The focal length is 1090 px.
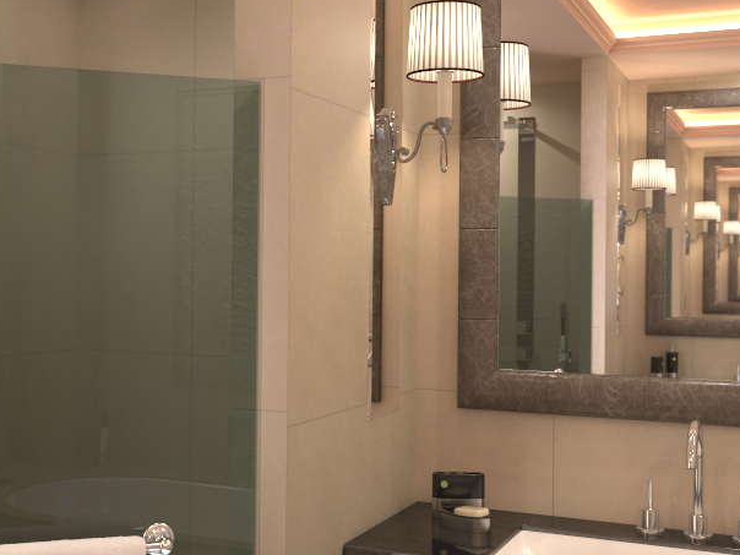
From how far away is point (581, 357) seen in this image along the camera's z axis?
8.55 ft

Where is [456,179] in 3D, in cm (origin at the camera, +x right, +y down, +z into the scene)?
(21, -24, 273)

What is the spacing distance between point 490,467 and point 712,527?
511 mm

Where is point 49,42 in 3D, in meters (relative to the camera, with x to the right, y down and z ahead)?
(-1.01, -0.74, 3.33)

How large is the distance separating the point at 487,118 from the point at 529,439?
2.56 ft

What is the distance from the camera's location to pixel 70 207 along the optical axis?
5.19 m

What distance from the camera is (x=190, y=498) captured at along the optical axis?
4.72 metres

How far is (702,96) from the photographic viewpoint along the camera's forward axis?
2.51 metres

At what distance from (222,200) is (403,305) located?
2563mm

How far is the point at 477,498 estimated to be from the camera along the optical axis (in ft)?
8.47

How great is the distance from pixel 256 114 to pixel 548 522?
102 inches

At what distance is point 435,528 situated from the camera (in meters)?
2.47

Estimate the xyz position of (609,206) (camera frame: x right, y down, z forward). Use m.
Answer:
(0.55, -0.17, 2.58)

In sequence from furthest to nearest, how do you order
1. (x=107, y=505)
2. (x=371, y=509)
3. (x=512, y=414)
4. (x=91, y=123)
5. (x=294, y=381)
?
(x=91, y=123), (x=107, y=505), (x=512, y=414), (x=371, y=509), (x=294, y=381)

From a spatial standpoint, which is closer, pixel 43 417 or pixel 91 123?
pixel 43 417

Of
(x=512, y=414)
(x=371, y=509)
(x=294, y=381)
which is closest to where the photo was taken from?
(x=294, y=381)

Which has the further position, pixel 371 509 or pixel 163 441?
pixel 163 441

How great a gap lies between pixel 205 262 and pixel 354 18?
2806 mm

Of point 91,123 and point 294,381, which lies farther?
point 91,123

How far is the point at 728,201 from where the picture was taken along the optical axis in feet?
8.17

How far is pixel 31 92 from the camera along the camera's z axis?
5226 millimetres

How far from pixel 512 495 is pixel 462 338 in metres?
0.40

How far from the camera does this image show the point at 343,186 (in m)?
2.29
